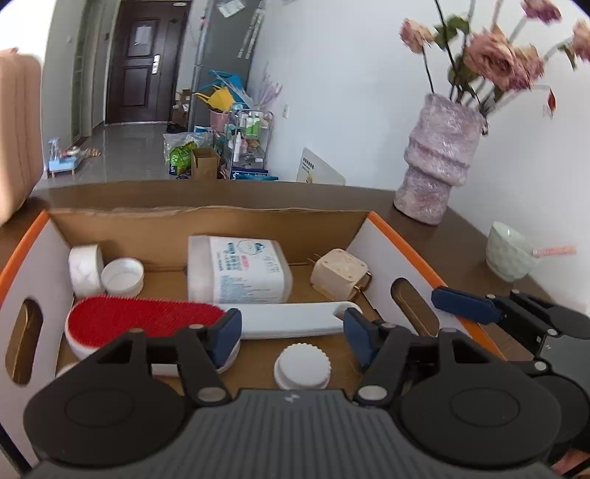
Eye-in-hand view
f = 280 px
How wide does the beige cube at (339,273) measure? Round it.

5 centimetres

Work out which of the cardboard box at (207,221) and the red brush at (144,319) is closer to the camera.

the red brush

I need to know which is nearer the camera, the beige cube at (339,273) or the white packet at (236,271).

the white packet

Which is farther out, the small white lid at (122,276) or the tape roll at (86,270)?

the small white lid

